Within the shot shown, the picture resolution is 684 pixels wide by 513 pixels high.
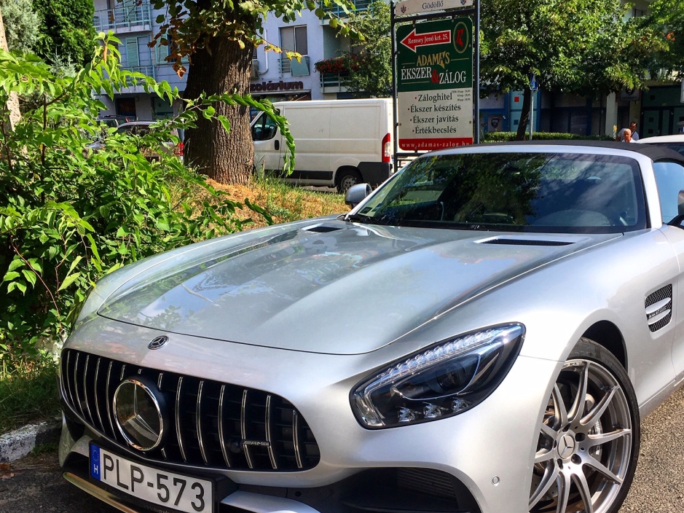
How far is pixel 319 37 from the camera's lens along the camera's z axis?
3496 centimetres

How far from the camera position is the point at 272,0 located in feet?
27.8

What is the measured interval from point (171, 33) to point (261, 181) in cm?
200

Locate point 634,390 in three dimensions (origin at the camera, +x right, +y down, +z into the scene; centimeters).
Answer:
(112, 52, 291)

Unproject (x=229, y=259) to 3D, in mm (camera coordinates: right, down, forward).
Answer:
(-510, 16, 3484)

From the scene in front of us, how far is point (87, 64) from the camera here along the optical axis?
455 cm

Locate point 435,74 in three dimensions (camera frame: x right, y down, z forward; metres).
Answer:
(1.09, -2.11, 8.99)

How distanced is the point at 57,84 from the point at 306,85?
106 ft

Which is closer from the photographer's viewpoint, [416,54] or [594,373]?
[594,373]

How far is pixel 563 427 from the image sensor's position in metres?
2.58

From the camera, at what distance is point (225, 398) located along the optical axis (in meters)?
2.35

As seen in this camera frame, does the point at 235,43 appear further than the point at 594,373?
Yes

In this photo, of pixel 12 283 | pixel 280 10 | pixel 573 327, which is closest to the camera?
pixel 573 327

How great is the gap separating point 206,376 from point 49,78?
2.52 metres

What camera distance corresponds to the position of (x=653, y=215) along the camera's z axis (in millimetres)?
3575

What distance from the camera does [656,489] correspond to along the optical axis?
10.4 ft

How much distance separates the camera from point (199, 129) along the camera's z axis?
30.7ft

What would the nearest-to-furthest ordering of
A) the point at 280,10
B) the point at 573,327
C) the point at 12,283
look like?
the point at 573,327 < the point at 12,283 < the point at 280,10

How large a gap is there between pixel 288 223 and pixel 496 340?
2322 mm

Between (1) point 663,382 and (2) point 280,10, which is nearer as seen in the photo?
(1) point 663,382

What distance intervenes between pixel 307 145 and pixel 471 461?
15.2 metres

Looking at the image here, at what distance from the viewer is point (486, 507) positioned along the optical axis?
7.25ft

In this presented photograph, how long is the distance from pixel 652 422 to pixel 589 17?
2062 cm
